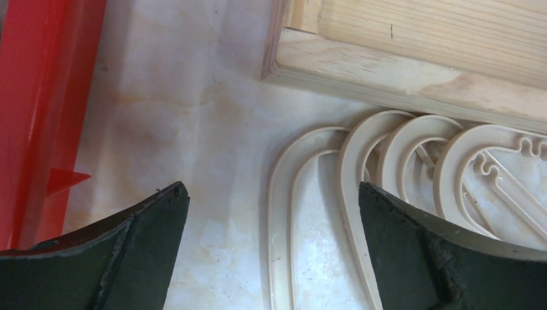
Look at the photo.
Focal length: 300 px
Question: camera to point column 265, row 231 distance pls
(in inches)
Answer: 7.1 in

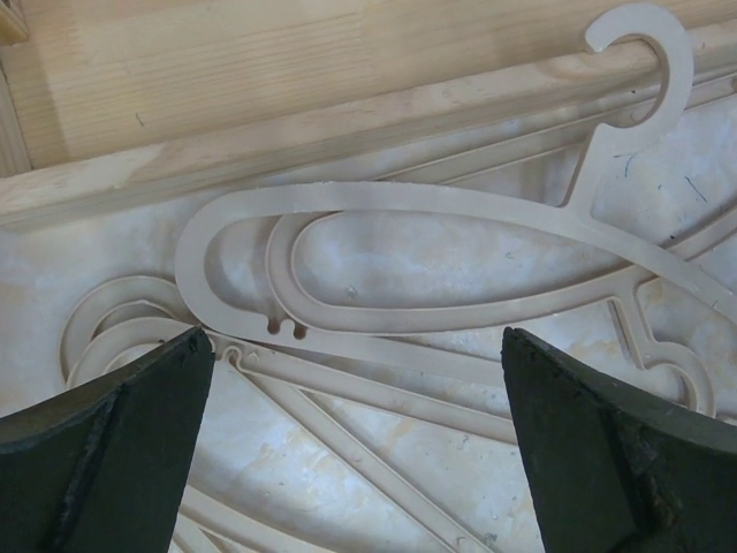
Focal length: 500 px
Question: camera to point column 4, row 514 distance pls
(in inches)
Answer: 2.4 in

